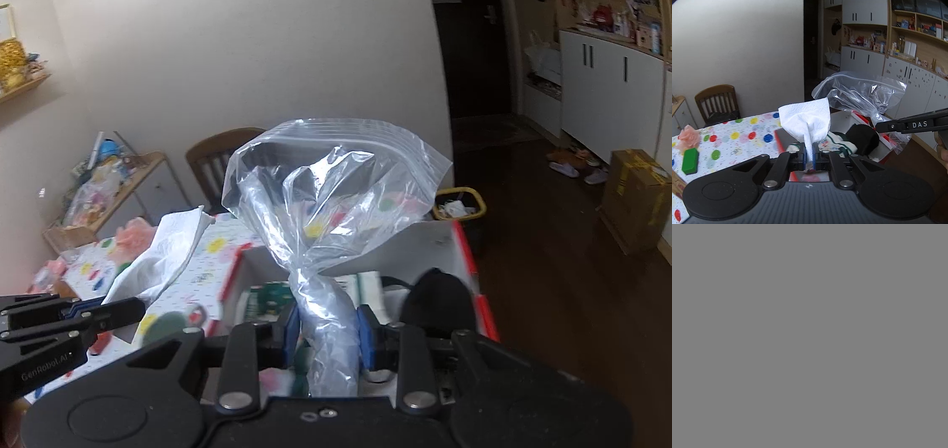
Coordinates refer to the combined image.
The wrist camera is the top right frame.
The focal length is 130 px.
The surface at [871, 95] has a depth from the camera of 7.5 inches.
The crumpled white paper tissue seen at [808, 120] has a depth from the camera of 7.1 inches.
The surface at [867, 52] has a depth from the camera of 68.7 inches.
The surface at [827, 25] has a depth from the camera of 95.9 inches.
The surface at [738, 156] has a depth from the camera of 15.1 inches.
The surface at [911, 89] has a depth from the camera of 50.3 inches.
